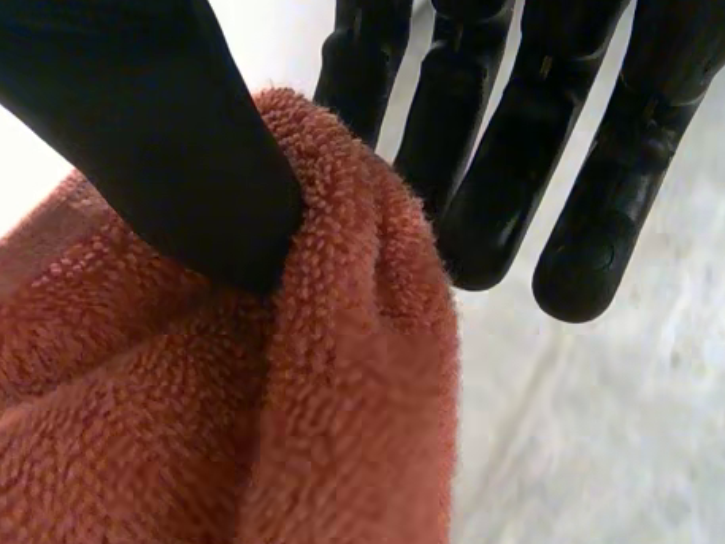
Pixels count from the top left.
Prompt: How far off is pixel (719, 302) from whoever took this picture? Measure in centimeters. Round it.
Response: 68

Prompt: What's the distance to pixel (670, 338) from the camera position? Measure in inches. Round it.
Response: 26

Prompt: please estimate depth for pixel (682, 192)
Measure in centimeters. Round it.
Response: 80

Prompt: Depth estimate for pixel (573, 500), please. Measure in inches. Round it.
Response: 23

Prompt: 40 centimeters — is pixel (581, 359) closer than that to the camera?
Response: no

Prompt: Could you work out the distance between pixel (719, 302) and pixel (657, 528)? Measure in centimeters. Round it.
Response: 27

